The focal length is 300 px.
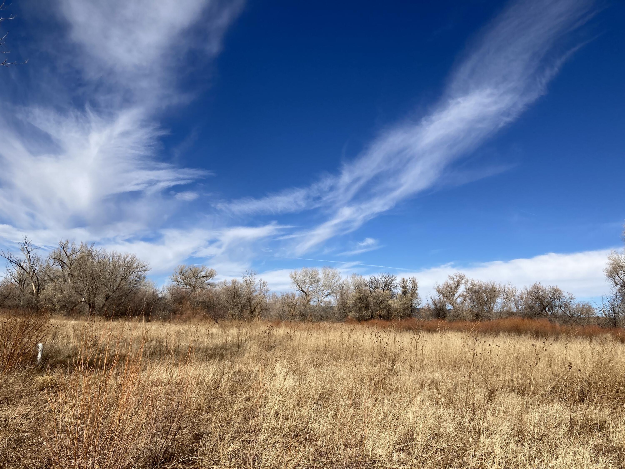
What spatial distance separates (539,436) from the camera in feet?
14.0

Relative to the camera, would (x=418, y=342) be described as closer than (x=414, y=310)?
Yes

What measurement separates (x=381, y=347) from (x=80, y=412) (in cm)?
908

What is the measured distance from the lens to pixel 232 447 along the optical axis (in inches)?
132

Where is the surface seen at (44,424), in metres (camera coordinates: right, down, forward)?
(-3.07, 2.18, 3.47)

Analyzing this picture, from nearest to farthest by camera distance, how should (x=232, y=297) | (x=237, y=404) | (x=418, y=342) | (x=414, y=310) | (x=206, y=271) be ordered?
(x=237, y=404) → (x=418, y=342) → (x=232, y=297) → (x=414, y=310) → (x=206, y=271)

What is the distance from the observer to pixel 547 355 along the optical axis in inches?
345

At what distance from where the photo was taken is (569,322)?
27859 millimetres

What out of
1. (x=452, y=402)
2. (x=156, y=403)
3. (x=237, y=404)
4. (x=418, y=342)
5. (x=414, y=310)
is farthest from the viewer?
(x=414, y=310)

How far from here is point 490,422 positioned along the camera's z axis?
4.57 metres

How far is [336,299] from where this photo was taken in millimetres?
47344

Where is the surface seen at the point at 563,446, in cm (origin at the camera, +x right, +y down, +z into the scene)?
(323, 272, 388)

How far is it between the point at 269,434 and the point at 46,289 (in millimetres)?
33832

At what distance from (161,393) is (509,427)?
491cm

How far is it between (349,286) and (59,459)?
48.8 metres

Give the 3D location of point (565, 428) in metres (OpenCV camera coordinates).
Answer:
(3.70, 2.84, 4.42)

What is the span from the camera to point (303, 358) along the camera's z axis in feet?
29.0

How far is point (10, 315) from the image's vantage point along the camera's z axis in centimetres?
639

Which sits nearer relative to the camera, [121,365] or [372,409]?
[372,409]

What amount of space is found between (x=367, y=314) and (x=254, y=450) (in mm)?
36211

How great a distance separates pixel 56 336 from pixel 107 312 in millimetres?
2450

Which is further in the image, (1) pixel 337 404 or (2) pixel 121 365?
(2) pixel 121 365

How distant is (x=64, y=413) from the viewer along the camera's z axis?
134 inches
